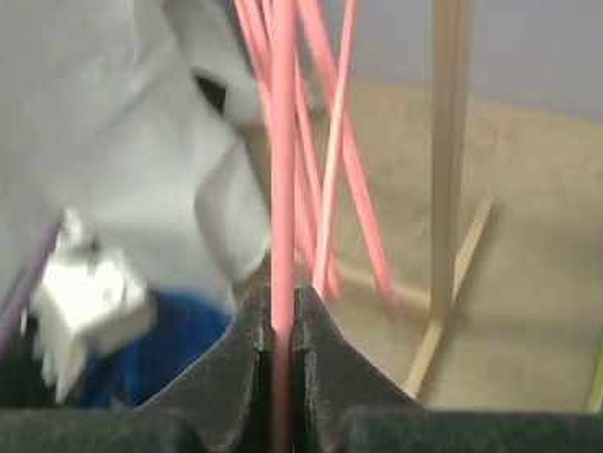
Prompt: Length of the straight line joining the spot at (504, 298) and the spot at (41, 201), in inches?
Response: 17.4 in.

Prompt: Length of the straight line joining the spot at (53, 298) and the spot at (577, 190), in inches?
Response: 20.6 in.

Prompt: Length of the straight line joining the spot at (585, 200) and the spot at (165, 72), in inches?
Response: 17.2 in.

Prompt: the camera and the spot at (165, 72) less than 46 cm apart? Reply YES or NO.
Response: NO.

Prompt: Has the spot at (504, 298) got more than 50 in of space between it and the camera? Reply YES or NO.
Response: NO.

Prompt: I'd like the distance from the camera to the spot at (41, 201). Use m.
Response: 0.598 m.

